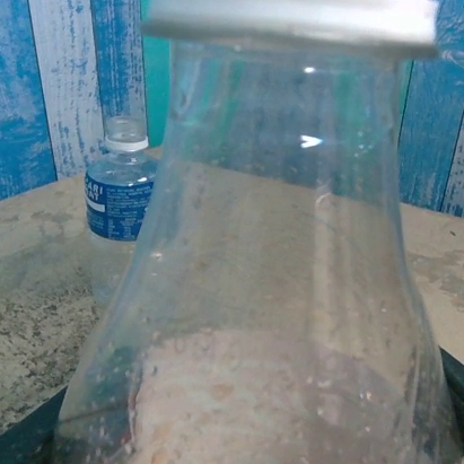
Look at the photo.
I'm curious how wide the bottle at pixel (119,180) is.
about 42 mm
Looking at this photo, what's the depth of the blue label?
about 323 mm
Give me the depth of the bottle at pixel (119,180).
about 322 mm
